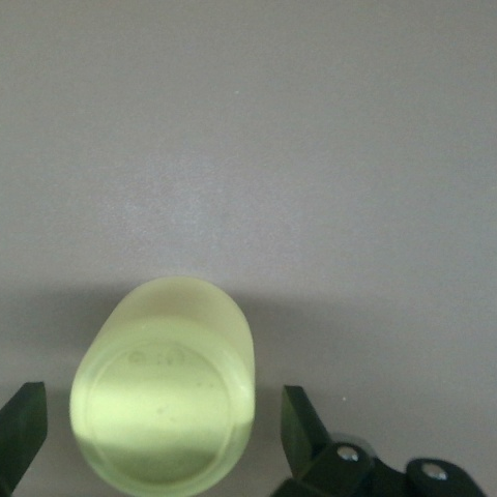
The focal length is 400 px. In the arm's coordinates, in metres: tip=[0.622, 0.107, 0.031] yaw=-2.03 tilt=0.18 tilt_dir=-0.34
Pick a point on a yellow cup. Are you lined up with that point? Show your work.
Yellow cup: pixel (163, 398)
Where the gripper would land: (167, 395)
Gap right in the picture ≈ 0.003 m
Gap up in the picture ≈ 0.013 m
Picture right, in the arm's axes = (cos(yaw), sin(yaw)) = (cos(-2.03), sin(-2.03)) = (-0.443, -0.896)
Picture up, in the arm's axes = (-sin(yaw), cos(yaw)) = (0.896, -0.443)
Move = gap right × picture right + gap up × picture up = 0.003 × (-0.443, -0.896) + 0.013 × (0.896, -0.443) = (0.010, -0.008) m
Goal = tip + move = (0.622, 0.107) + (0.010, -0.008) = (0.632, 0.099) m
Distance to move = √(0.010² + (-0.008)²) = 0.013 m
Lined up (within 0.02 m)? 0.013 < 0.02, so yes
